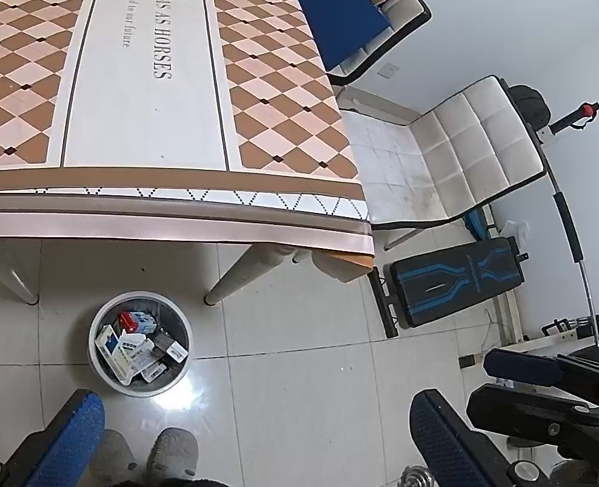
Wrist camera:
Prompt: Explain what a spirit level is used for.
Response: A spirit level is used to check whether a surface is perfectly horizontal or vertical.

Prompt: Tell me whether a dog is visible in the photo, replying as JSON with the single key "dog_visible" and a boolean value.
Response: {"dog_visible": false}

Prompt: Okay, how far behind the diamond-patterned cloth at pixel (143, 71) does the spot at pixel (451, 151) sit?
Response: 0.72 meters

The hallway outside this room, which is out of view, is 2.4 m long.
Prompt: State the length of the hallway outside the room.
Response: 2.4 m

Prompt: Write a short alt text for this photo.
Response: A table with a diamond-patterned cover stands on a tiled floor near a round bin and a padded chair.

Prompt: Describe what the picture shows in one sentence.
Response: Seen from above, a room has a table with a brown, pink and white cover, a bin holding small packages, light quilted seating, a black and blue padded bench, and someone's slippers on a shiny tiled floor.

